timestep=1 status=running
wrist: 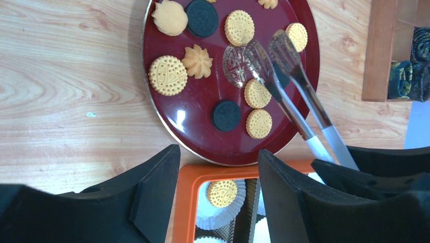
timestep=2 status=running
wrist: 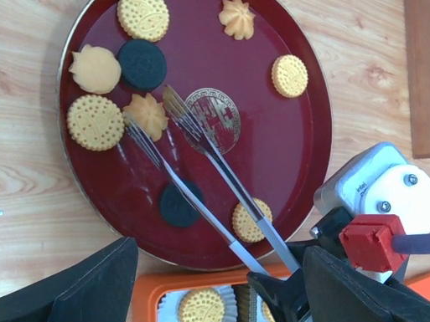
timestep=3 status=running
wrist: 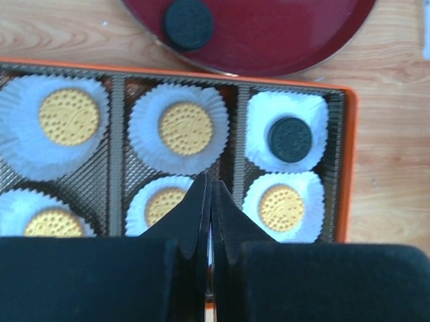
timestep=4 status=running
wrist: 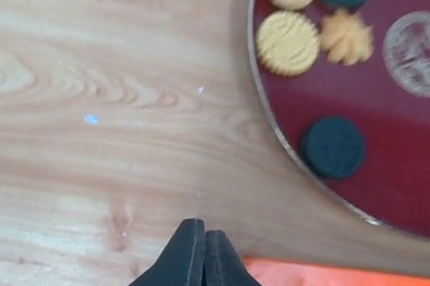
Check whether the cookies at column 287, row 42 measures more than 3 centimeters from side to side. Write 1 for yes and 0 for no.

1

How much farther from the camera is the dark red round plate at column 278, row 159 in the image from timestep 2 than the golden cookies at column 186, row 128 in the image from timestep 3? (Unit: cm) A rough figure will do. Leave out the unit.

13

